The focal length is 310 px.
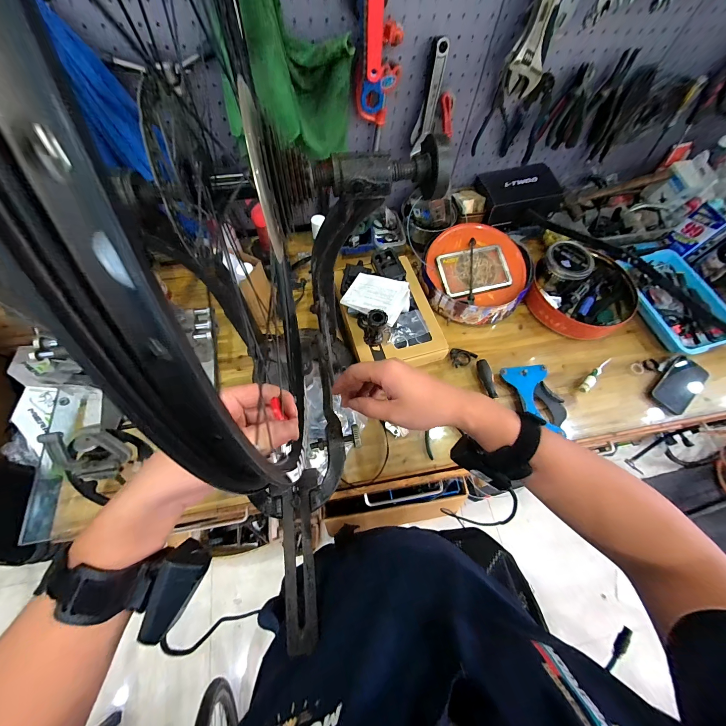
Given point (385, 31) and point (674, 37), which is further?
point (674, 37)

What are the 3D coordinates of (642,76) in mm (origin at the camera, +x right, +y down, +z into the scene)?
(666, -685, 730)

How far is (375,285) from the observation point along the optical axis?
0.762 metres

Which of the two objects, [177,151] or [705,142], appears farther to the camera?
[705,142]

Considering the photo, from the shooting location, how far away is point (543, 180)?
867 mm

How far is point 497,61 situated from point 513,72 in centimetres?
7.3

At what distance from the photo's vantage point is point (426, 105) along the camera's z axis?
0.695 metres

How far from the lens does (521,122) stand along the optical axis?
78.5 centimetres

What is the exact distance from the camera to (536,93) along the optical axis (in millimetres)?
720

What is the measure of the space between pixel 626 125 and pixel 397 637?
125.2cm

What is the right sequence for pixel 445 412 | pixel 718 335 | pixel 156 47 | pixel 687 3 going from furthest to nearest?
pixel 718 335
pixel 687 3
pixel 156 47
pixel 445 412

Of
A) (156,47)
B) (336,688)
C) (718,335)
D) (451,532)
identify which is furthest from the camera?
(718,335)

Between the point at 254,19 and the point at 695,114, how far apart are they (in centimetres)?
109.8

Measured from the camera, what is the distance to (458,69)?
67.5 cm

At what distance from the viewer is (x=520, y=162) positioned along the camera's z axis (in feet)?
2.863

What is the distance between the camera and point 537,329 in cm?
85.5

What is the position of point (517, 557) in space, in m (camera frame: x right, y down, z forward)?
(0.634, 0.800, 1.256)

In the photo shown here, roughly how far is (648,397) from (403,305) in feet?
2.227

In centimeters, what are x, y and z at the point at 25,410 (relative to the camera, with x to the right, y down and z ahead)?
(-116.8, 16.6, 106.0)

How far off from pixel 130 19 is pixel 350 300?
2.035ft

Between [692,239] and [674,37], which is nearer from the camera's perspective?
[674,37]

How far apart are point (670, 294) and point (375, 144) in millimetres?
921

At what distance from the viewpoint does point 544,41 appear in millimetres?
599
